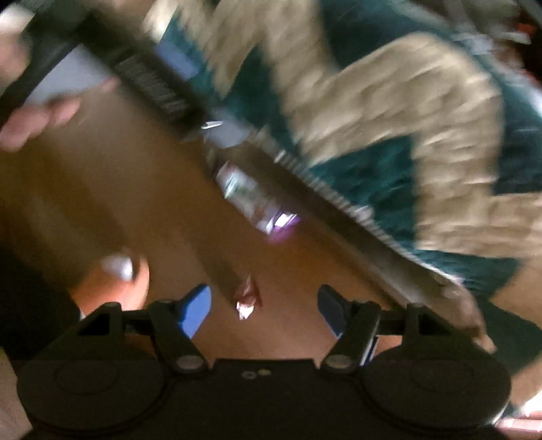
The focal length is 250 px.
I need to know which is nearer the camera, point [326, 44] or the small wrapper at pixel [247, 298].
point [326, 44]
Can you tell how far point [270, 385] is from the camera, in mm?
50
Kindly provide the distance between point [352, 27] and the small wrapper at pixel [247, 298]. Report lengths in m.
0.404
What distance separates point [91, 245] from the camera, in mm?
428
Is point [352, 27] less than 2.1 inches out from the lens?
no
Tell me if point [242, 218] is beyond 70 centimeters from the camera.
no
